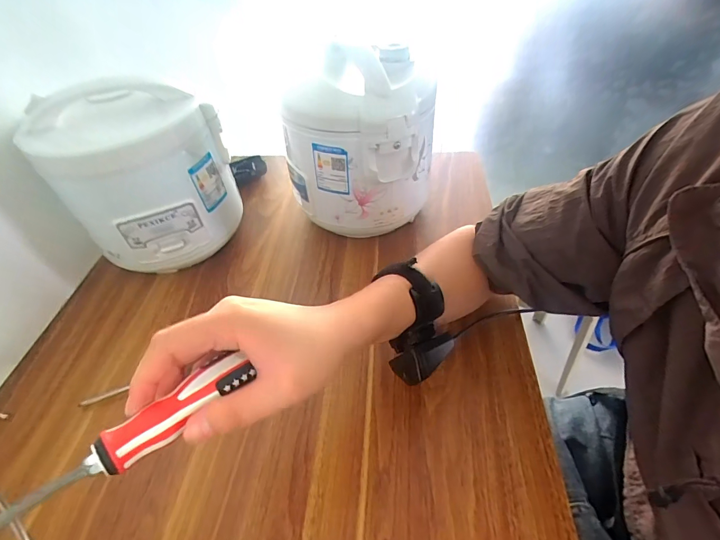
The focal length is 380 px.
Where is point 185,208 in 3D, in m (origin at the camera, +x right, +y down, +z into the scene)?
(-0.221, -0.078, 0.477)

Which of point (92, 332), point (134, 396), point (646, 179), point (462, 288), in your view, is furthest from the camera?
point (92, 332)

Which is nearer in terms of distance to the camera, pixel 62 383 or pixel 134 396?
pixel 134 396

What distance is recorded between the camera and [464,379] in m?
0.400

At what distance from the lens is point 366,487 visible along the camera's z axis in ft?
1.112

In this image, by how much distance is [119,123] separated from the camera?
1.489 ft

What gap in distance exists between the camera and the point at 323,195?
510 mm

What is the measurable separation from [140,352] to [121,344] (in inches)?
1.05

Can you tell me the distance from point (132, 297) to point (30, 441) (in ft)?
0.639

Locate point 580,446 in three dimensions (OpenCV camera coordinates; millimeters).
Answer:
(274, 219, 470)

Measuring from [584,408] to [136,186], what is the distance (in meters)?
0.635

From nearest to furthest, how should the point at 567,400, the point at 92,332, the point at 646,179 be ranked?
1. the point at 646,179
2. the point at 92,332
3. the point at 567,400

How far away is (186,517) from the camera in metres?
0.331

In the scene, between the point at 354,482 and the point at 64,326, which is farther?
the point at 64,326

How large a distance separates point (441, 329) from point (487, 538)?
182mm

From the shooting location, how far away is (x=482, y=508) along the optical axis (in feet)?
1.057

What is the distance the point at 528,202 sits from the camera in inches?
15.02

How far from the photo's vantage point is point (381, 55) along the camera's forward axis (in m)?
0.479

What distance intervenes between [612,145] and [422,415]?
5.095 ft

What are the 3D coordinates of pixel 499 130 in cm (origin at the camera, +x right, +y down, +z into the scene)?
(48.1, -48.3, 130.3)

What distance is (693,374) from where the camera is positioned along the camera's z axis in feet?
0.797

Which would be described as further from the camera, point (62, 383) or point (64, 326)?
point (64, 326)

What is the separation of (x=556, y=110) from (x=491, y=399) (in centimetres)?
126.5
